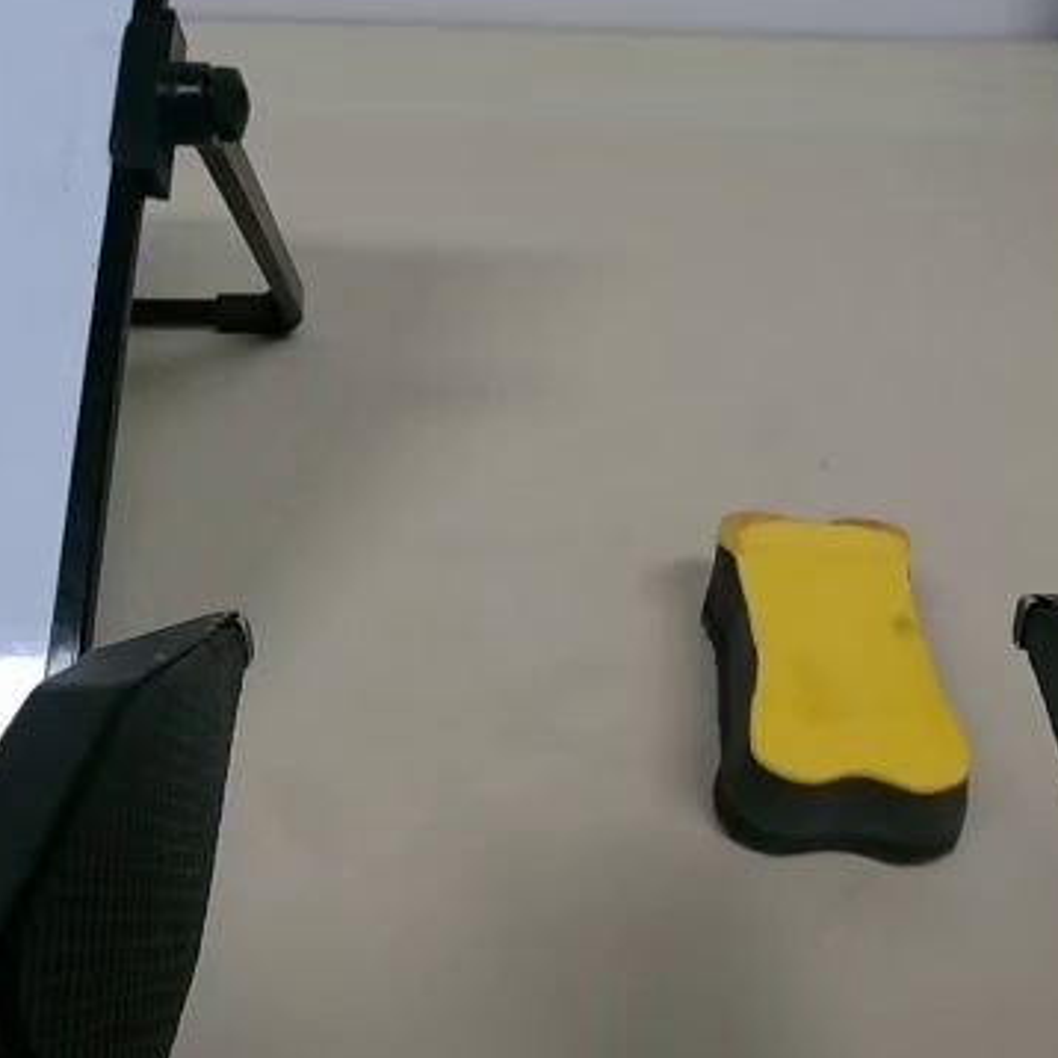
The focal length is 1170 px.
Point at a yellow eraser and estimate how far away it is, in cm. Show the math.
Position in the image: (843, 740)
Edges: (719, 687), (938, 687)
Apparent size = 938 - 719 = 219 px
Real size ≈ 3.7 cm
Depth = focal length * real size / apparent size = 1170 * 3.7 / 219 = 19.8 cm
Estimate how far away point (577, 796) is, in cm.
19.9
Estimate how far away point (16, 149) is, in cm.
21.2
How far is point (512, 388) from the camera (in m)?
0.303
